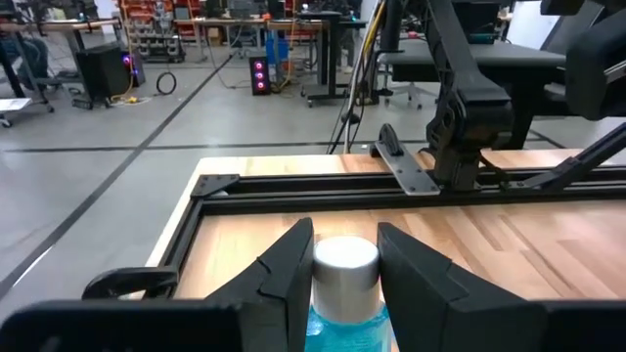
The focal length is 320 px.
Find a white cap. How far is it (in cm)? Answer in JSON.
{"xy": [346, 289], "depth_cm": 9.4}
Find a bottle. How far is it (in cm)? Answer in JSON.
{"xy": [348, 327], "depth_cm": 9.8}
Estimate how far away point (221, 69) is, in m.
5.035
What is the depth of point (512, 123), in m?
0.388
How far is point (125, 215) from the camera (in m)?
1.810
